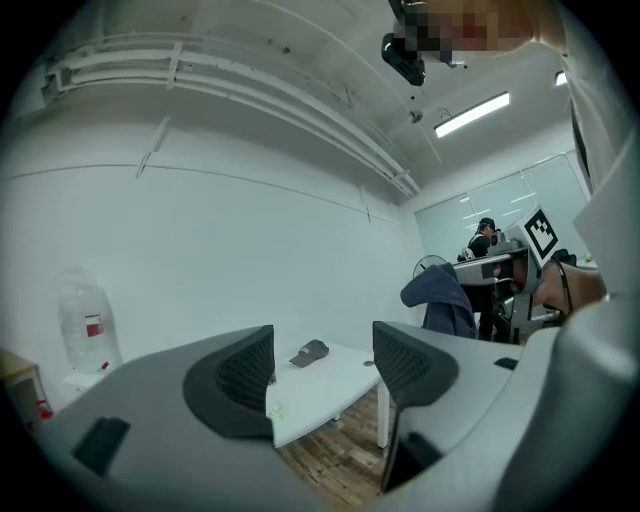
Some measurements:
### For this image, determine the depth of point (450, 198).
It's 2262 millimetres away.

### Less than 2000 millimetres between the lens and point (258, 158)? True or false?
True

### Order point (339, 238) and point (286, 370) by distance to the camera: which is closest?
Point (286, 370), by the look of it.

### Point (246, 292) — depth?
Approximately 938 millimetres.

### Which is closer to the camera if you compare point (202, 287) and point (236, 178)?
It's point (202, 287).

